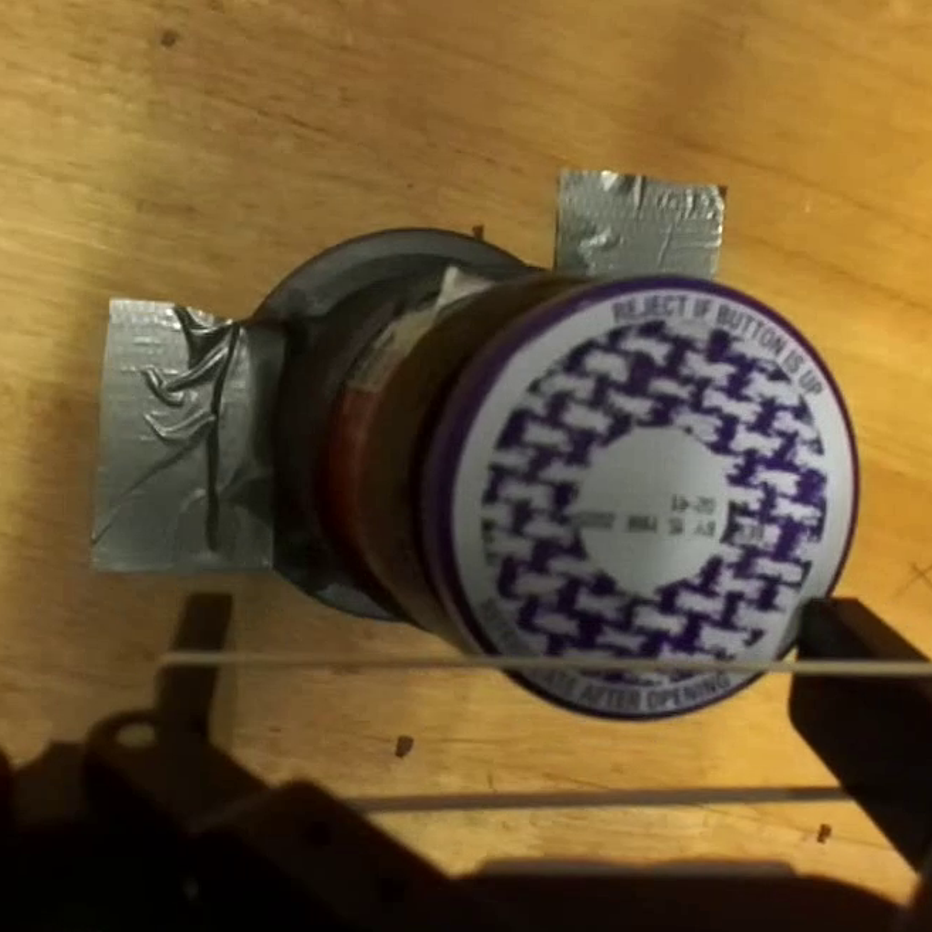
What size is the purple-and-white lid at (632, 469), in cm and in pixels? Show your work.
Actual size ~ 6.4 cm
Edge pixels: (424, 469), (856, 469)
Size in pixels = 856 - 424 = 432 px
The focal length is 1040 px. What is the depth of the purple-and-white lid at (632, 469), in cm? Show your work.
Distance from the camera = focal length * actual size / size in pixels = 1040 * 6.4 / 432 = 15.4 cm
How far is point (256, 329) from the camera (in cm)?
26.6
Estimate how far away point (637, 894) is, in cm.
9.2
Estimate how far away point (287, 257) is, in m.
0.27
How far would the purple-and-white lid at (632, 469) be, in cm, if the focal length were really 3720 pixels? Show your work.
Distance from the camera = focal length * actual size / size in pixels = 3720 * 6.4 / 432 = 55.1 cm
